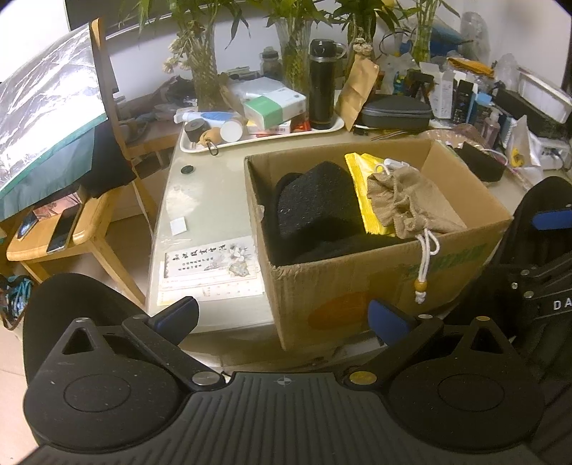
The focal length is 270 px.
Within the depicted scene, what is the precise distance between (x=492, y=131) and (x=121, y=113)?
1.423m

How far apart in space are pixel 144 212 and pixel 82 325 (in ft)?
2.944

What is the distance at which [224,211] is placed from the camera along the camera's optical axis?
47.4 centimetres

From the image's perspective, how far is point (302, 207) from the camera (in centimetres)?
20.9

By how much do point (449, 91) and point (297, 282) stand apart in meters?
0.825

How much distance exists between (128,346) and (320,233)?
0.161 meters

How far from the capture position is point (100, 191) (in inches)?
22.66

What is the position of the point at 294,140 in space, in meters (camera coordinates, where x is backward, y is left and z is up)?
(-0.622, -0.026, 0.241)

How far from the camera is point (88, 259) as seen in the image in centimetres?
100.4

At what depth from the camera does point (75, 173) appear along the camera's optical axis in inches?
19.07

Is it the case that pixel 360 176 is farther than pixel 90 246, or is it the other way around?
pixel 90 246

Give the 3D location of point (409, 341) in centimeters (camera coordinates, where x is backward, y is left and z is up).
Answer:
(-7.5, -4.1, -3.4)

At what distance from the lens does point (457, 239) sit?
19.1cm

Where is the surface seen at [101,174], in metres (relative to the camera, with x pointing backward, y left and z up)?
(-0.571, 0.488, 0.171)

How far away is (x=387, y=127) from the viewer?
60.9 cm

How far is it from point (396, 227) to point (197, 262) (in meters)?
0.314

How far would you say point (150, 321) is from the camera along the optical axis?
0.091 meters

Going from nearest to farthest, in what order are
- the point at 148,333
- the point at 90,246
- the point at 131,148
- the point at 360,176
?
the point at 148,333 → the point at 360,176 → the point at 90,246 → the point at 131,148

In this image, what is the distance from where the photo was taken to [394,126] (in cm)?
60.4

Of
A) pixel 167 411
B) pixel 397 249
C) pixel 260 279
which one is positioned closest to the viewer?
pixel 167 411

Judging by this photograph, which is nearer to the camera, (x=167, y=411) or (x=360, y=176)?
(x=167, y=411)

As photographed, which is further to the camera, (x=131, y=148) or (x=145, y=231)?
(x=145, y=231)

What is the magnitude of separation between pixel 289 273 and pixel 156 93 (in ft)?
4.002
